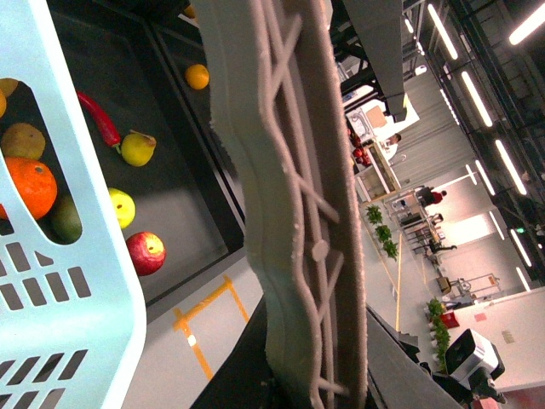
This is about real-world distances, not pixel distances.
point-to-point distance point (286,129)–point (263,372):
4.6 cm
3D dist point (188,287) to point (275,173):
66.7 cm
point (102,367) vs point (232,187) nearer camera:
Point (102,367)
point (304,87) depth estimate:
6.5 cm
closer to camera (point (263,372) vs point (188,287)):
Point (263,372)
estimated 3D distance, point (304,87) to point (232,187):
93.3 cm
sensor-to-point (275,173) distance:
6.2 cm
